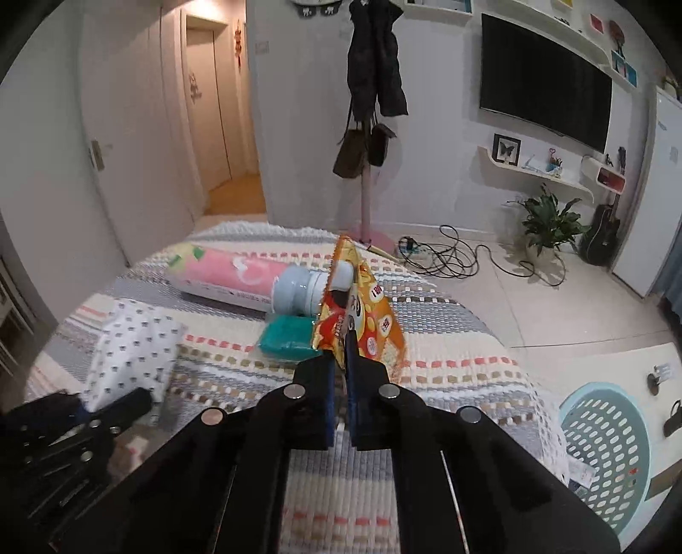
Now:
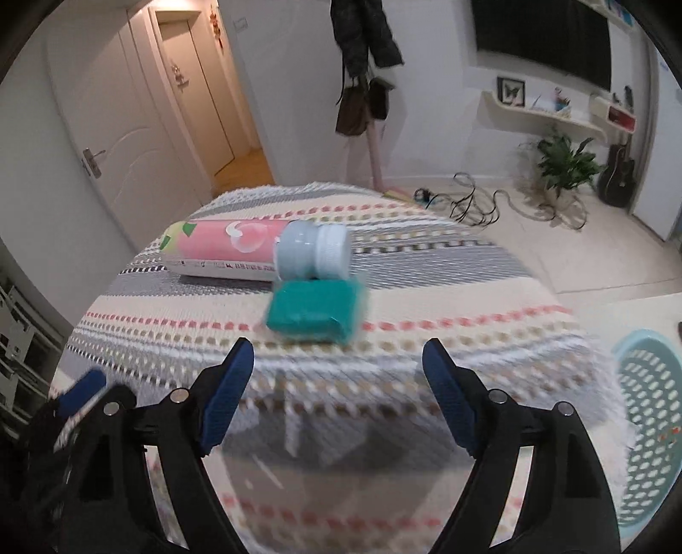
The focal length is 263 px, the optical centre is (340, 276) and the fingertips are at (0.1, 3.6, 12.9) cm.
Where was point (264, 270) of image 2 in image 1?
[261, 301]
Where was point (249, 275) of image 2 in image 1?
[246, 303]
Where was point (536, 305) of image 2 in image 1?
[486, 356]
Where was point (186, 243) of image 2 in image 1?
[195, 266]
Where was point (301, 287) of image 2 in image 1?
[292, 321]
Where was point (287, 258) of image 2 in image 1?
[282, 295]
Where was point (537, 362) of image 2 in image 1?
[481, 402]
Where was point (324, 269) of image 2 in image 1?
[311, 309]
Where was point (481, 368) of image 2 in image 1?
[431, 402]
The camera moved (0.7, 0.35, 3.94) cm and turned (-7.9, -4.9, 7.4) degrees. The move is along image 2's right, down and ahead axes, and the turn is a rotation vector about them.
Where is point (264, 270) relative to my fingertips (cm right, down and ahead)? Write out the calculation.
Same point in image 1: (261, 301)
Lens distortion: small
Without the rotation = (261, 301) rotated by (7.9, 4.9, -7.4) degrees = (287, 273)
Parallax in x = 287 - 264 = 23 px
Pixels from centre = 287 - 340 = -53 px
Depth = (focal length * move right - pixels from centre * move ahead) / parallax = (263 * 0.7 - (-53) * 3.94) / 23 = (184.1 - (-208.82)) / 23 = 392.92 / 23 = 17.1 cm
Right of the camera = (x - centre x) * depth / focal length = (264 - 340) * 17.1 / 263 = -4.9 cm
Down from the camera = (y - centre y) * depth / focal length = (270 - 276) * 17.1 / 263 = -0.4 cm
From the fingertips = (right, down, depth) - fingertips = (-4.9, -0.4, 17.1) - (0.1, 3.6, 12.9) = (-5.0, -4.0, 4.2) cm
If I closed now, would that point be between the fingertips? no
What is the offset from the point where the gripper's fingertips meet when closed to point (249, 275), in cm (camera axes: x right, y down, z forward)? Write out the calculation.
Same point in image 1: (246, 303)
Lens distortion: small
Without the rotation = (246, 303) rotated by (7.9, 4.9, -7.4) degrees = (273, 277)
Parallax in x = 273 - 249 = 24 px
Pixels from centre = 273 - 340 = -67 px
Depth = (focal length * move right - pixels from centre * move ahead) / parallax = (263 * 0.7 - (-67) * 3.94) / 24 = (184.1 - (-263.98)) / 24 = 448.08 / 24 = 18.7 cm
Right of the camera ~ -6.7 cm
Down from the camera ~ -0.1 cm
From the fingertips = (right, down, depth) - fingertips = (-6.7, -0.1, 18.7) - (0.1, 3.6, 12.9) = (-6.8, -3.7, 5.8) cm
If I closed now, would that point be between the fingertips? no
